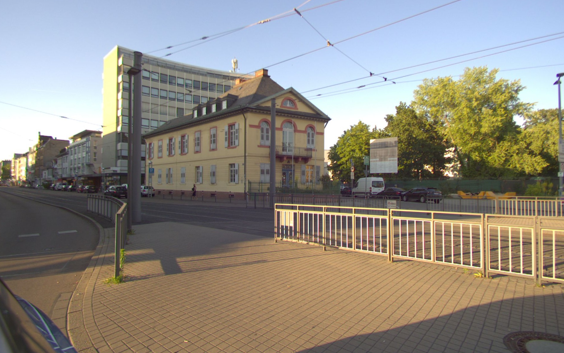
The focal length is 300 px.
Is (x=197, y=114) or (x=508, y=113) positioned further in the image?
(x=508, y=113)

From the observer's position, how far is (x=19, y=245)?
753cm

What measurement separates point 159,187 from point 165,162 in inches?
155

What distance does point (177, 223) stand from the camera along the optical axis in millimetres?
10812

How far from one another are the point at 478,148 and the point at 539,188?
21004 mm

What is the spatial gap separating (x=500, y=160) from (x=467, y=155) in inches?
180

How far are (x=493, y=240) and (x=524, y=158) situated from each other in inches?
2470

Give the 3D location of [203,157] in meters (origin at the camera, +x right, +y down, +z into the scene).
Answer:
(-9.35, -2.16, 35.00)

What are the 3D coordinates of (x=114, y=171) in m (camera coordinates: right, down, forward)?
(-30.95, -0.92, 54.28)

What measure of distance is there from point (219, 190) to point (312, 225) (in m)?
23.3

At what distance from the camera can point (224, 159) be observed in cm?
3203

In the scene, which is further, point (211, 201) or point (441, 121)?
point (441, 121)

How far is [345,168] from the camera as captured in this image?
7741cm

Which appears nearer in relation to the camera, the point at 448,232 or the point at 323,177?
the point at 448,232

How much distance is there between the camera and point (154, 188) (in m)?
44.2

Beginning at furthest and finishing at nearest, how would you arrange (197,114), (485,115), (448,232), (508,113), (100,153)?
(100,153)
(508,113)
(485,115)
(197,114)
(448,232)

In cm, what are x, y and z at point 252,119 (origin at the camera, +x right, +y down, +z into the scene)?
(-294, -554, 2953)

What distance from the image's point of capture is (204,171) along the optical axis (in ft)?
114

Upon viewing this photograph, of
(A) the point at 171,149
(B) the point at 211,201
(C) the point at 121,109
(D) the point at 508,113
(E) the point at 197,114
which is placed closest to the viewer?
(B) the point at 211,201

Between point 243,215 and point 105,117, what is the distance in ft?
202

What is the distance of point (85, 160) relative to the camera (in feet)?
245

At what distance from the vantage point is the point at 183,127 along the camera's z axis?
37876 millimetres

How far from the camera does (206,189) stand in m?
34.4
